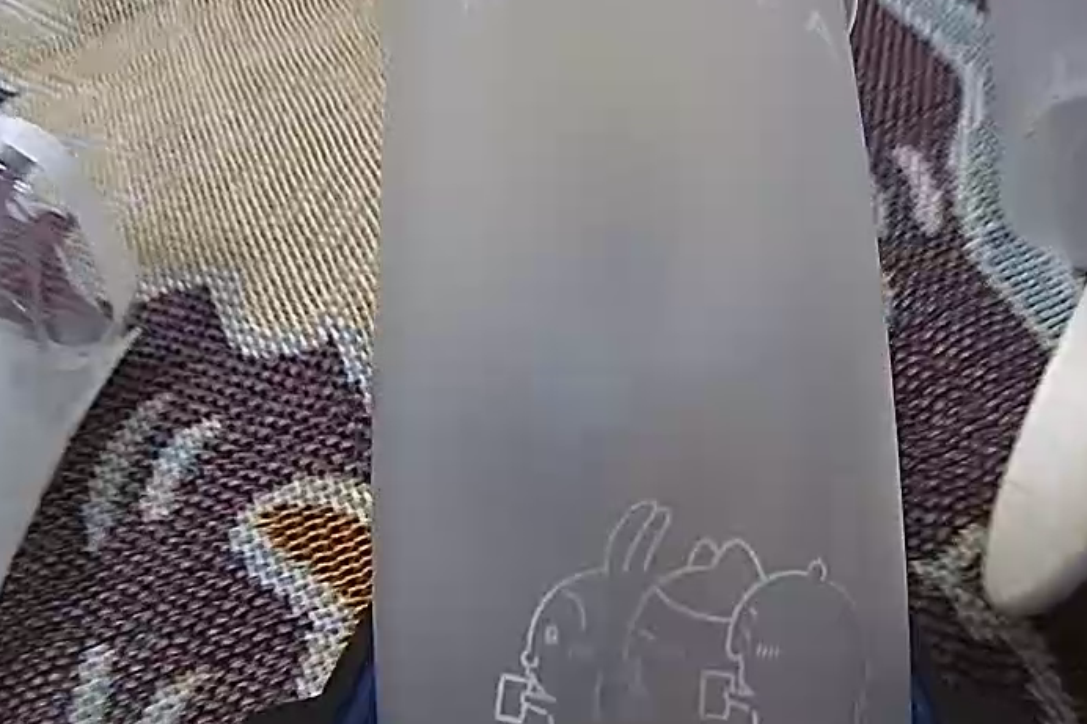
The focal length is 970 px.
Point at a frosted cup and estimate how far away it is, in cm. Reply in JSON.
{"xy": [644, 621], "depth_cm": 9.8}
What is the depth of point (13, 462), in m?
0.15
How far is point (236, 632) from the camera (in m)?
0.16
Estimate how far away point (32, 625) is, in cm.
15.5
